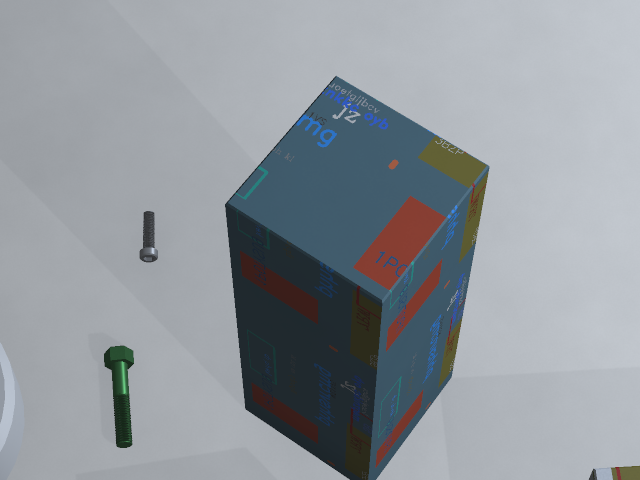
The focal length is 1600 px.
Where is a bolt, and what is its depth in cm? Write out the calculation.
Position in the image: (148, 238)
Opposite edges: (149, 211), (149, 261)
Size in pixels = 261 - 211 = 50 px
True size ~ 2.6 cm
Depth = focal length * true size / size in pixels = 1600 * 2.6 / 50 = 83.2 cm
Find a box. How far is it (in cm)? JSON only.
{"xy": [352, 276], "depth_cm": 58.4}
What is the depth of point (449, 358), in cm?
74.8
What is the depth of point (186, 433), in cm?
76.6
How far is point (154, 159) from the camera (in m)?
0.840
